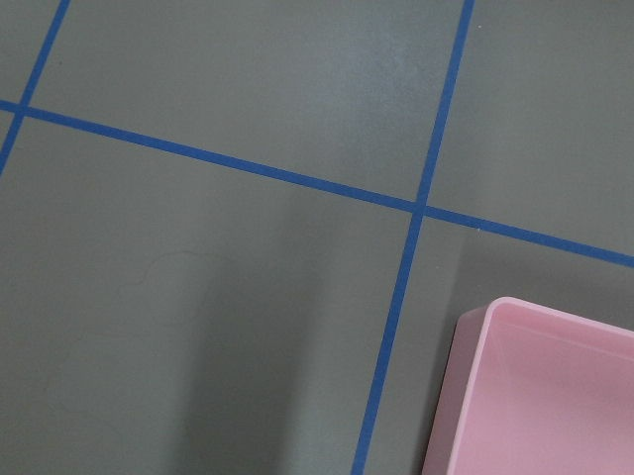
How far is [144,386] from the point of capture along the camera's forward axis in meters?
0.41

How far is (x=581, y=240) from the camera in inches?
16.43

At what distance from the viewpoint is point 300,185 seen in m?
0.43

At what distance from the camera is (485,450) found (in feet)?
1.27

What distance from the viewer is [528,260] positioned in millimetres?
416

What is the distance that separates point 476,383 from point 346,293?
0.14 metres

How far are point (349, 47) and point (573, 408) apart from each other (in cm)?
39.0

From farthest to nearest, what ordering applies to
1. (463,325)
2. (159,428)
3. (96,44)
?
(96,44)
(159,428)
(463,325)

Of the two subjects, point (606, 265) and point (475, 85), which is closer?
point (606, 265)

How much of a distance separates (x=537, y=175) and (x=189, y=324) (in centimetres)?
35.0

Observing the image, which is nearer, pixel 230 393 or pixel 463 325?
pixel 463 325

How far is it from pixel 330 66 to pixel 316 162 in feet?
0.33

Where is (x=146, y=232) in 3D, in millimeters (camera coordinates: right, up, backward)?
(-162, 4, -431)

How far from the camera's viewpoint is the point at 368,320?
412 millimetres

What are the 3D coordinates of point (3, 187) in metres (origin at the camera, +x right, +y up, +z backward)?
(-0.305, 0.047, -0.443)

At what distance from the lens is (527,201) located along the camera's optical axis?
425 mm

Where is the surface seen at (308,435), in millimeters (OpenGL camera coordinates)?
(-8, -174, -398)

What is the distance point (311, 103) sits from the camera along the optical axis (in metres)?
0.45

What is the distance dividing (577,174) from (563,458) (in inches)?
9.92

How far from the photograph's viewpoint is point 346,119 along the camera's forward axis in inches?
17.44

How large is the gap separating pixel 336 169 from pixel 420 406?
0.743ft

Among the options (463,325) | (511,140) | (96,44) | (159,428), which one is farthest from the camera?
(96,44)
